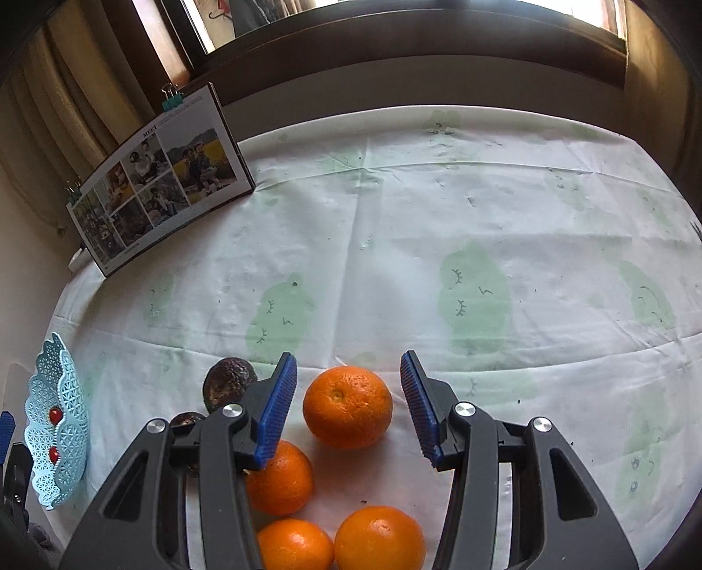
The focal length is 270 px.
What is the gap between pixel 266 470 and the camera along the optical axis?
3.59 inches

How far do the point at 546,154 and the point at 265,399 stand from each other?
0.321 m

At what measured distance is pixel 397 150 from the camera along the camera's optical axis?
0.817 ft

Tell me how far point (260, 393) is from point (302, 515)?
0.079m

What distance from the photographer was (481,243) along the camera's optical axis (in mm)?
164

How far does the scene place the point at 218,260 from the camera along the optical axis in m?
0.222

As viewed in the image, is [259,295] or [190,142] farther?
[190,142]

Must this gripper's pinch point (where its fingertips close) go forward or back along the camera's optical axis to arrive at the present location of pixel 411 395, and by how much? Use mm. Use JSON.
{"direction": "back", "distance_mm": 29}

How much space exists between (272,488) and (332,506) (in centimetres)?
3.6

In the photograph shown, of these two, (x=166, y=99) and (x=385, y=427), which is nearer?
(x=385, y=427)

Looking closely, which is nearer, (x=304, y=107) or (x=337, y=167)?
(x=337, y=167)

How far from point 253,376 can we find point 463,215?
0.176 m

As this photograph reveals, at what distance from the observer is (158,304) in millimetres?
216

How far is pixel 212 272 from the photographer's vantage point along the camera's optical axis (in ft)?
0.707

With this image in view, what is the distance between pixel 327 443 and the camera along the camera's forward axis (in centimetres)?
10.5

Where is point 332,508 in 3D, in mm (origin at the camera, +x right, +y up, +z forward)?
(-8, -108, 100)

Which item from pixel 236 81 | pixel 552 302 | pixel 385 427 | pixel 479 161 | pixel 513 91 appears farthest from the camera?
pixel 236 81

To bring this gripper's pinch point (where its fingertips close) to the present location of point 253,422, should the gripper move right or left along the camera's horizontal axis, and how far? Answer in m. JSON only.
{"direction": "left", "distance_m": 0.031}

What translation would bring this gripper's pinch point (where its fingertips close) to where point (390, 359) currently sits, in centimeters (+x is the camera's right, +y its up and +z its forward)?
(2.1, 0.0, 0.9)

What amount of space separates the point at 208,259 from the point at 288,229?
85mm

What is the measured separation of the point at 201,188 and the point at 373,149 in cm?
19.9

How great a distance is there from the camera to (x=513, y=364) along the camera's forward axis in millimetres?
118

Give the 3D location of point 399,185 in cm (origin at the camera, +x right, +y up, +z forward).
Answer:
(4.3, 8.9, 21.5)

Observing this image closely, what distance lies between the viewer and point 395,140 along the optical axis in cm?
26.1

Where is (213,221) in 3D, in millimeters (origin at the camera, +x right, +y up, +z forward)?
(-149, 75, 264)

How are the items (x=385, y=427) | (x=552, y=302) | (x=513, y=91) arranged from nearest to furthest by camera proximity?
(x=385, y=427), (x=552, y=302), (x=513, y=91)

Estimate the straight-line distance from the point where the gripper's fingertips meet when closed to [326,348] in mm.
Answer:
26
